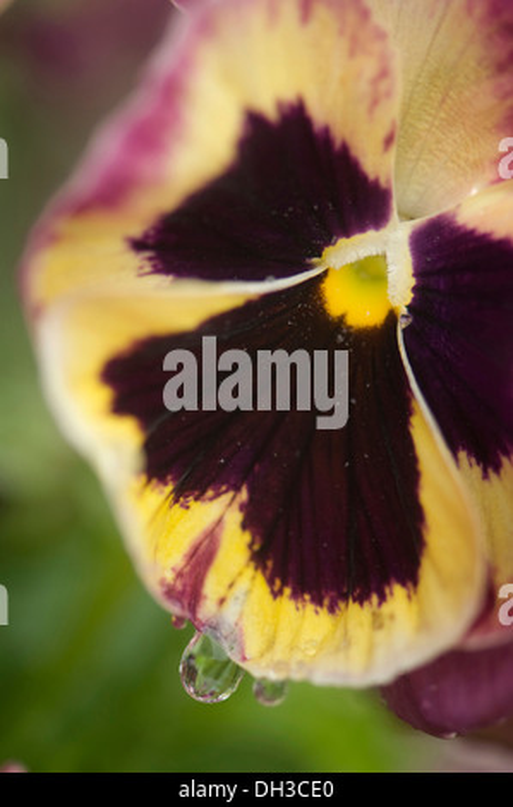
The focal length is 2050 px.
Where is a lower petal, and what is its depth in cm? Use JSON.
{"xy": [275, 490], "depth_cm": 13.9}
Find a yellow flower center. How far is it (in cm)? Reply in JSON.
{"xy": [359, 292], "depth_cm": 13.7}
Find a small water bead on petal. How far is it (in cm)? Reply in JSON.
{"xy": [208, 672], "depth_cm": 14.5}
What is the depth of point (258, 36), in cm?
11.8
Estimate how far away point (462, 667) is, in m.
0.142
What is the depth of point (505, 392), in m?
0.138
